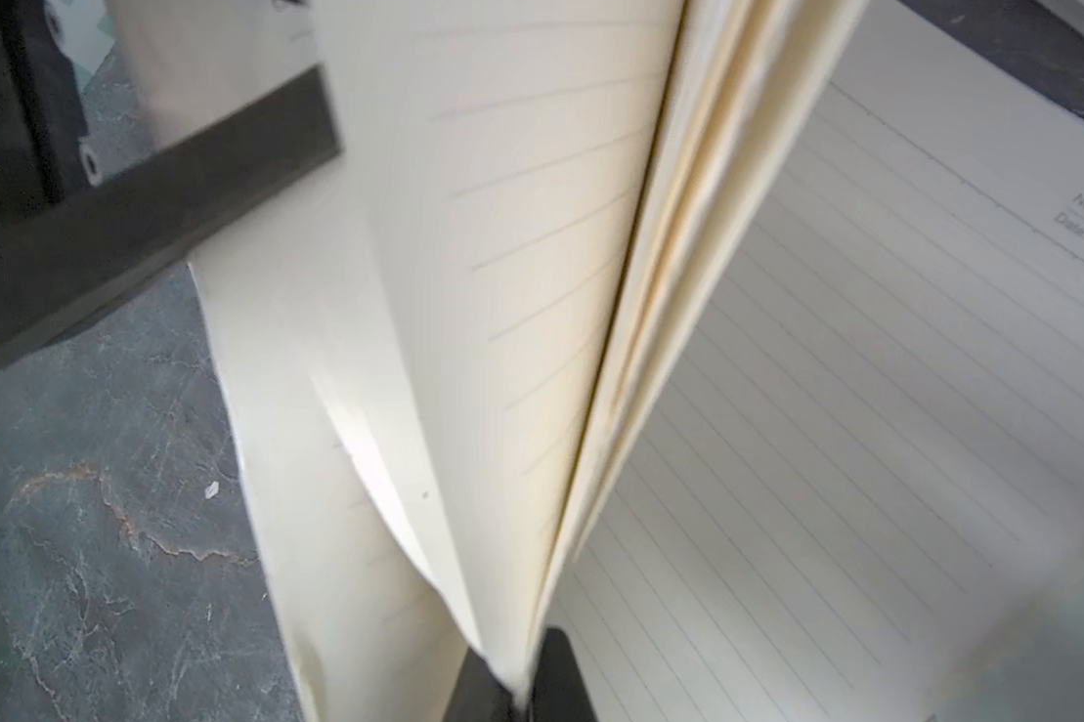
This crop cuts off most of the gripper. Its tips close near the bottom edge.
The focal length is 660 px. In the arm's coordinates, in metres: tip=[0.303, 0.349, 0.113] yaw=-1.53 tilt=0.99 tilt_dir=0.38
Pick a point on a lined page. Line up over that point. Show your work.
Lined page: pixel (1000, 329)
Spot straight below the gripper: (690, 675)
Gap right in the picture ~ 0.088 m
Gap up in the picture ~ 0.074 m
Picture right, in the arm's axes = (cos(yaw), sin(yaw)) = (cos(-1.53), sin(-1.53)) = (0.041, -0.999)
Picture up, in the arm's axes = (-sin(yaw), cos(yaw)) = (0.999, 0.041)
Move = gap right * picture right + gap up * picture up = 0.088 * (0.041, -0.999) + 0.074 * (0.999, 0.041) = (0.078, -0.085) m
New position = tip + move = (0.303, 0.349) + (0.078, -0.085) = (0.381, 0.264) m
Distance to move = sqrt(0.078**2 + (-0.085)**2) = 0.115 m
Lined up to begin with (within 0.02 m)? 0.115 >= 0.02, so no
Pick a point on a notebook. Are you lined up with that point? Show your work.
Notebook: pixel (792, 333)
Spot straight below the gripper: (690, 675)
Gap right in the picture ~ 0.039 m
Gap up in the picture ~ 0.082 m
Picture right, in the arm's axes = (cos(yaw), sin(yaw)) = (cos(-1.53), sin(-1.53)) = (0.041, -0.999)
Picture up, in the arm's axes = (-sin(yaw), cos(yaw)) = (0.999, 0.041)
Move = gap right * picture right + gap up * picture up = 0.039 * (0.041, -0.999) + 0.082 * (0.999, 0.041) = (0.084, -0.036) m
New position = tip + move = (0.303, 0.349) + (0.084, -0.036) = (0.387, 0.313) m
Distance to move = sqrt(0.084**2 + (-0.036)**2) = 0.091 m
Lined up (within 0.02 m)? 0.091 >= 0.02, so no
